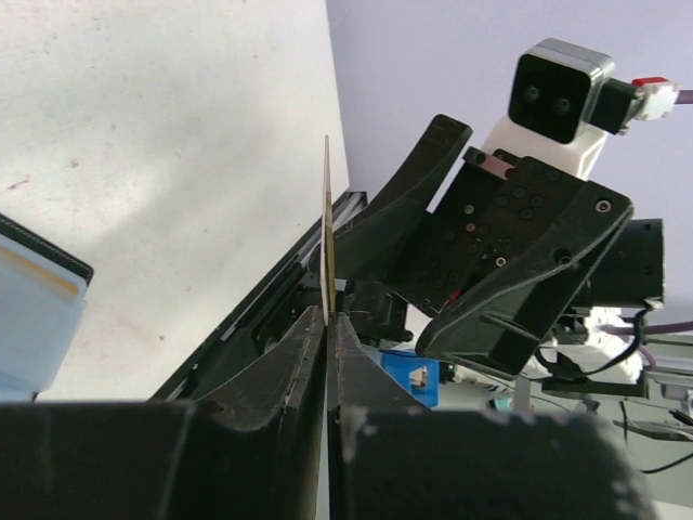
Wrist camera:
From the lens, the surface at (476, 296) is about 0.19 m away.
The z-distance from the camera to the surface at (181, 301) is 0.41 m.
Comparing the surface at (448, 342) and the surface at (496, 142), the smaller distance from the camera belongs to the surface at (448, 342).
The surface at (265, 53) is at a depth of 0.52 m.
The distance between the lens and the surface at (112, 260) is 0.34 m.
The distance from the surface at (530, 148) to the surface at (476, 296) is 0.12 m.
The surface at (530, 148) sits 0.26 m from the camera.
